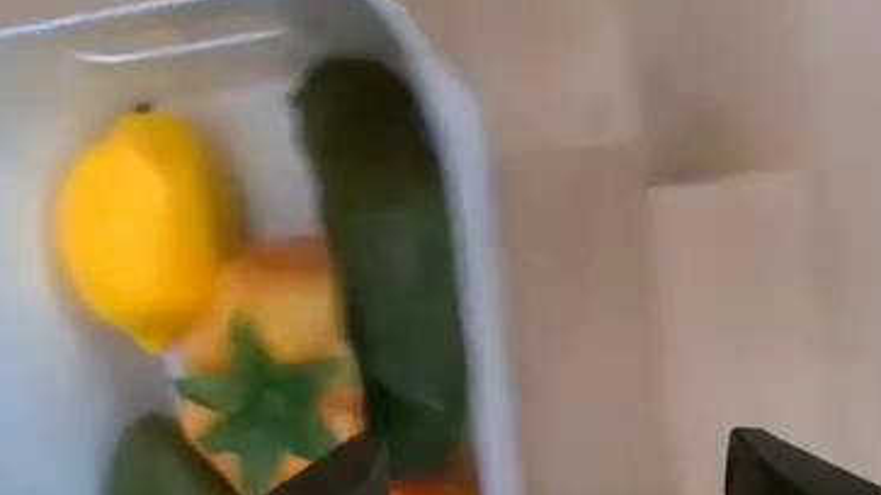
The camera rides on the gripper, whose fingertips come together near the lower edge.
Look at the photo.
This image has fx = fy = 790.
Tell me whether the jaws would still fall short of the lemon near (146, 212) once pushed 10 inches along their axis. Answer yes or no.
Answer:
No
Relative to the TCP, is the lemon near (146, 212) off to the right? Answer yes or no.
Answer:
No
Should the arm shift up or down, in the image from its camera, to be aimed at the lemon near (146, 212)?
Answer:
Up
